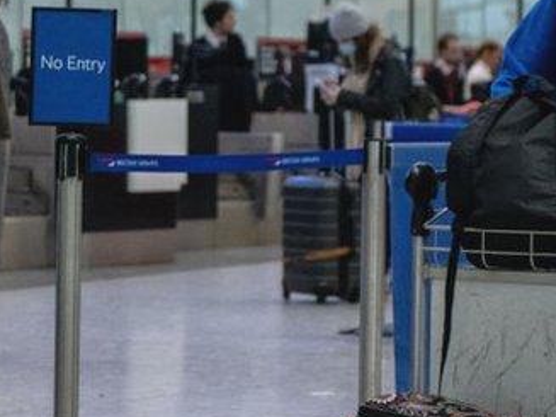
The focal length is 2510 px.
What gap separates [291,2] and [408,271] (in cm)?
1893

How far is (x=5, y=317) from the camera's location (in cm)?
1320

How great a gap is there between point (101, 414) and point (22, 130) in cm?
757

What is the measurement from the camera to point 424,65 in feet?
85.4

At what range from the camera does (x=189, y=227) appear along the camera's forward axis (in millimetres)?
19170

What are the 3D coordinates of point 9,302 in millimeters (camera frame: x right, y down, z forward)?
(-1517, 528, 14181)

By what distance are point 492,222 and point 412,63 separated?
1976cm

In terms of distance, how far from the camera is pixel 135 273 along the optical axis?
54.1ft

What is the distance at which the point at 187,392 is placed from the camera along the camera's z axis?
33.3 feet

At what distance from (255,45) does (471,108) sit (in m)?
8.68

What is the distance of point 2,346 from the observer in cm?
1177

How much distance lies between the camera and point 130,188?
16.9m

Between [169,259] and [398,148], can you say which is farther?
[169,259]

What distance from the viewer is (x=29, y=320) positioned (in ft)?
42.8

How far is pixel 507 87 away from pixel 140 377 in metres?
5.28

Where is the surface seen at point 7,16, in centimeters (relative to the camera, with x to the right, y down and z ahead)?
(-254, -180, 2357)

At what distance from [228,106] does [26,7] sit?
3.67m

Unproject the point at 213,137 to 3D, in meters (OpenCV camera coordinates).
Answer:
(-0.46, -0.51, 17.94)

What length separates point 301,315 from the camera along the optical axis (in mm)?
13817
